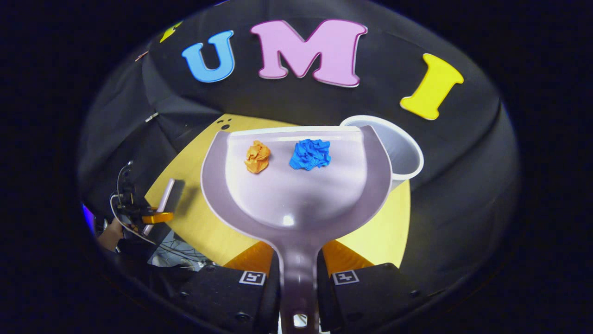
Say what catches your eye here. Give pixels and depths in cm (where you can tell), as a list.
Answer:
- white garbage bin [403,150]
- crumpled orange paper ball [257,157]: 16.5 cm
- broom [167,195]
- white dustpan [297,195]: 15.8 cm

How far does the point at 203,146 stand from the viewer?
0.39m

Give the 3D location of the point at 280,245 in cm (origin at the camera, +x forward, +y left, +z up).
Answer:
(11.4, 1.4, -7.3)

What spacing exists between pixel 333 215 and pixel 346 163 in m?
0.07

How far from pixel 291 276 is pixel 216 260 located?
222 millimetres

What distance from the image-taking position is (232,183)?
16.5 cm

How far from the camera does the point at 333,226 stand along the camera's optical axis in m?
0.14

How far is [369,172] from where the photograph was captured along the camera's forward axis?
15.8 centimetres

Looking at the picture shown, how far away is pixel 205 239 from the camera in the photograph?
22.8 centimetres

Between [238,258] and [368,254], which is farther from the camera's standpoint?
[368,254]

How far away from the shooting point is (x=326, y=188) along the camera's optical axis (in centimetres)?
16.0

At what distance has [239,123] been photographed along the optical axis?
0.45m

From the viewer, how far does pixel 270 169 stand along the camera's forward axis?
17.1 cm

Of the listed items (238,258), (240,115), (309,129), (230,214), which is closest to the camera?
(238,258)

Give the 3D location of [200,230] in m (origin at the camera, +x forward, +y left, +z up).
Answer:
(0.238, 0.202, -0.142)

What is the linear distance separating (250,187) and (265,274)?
11.4cm

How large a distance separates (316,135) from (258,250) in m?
0.16
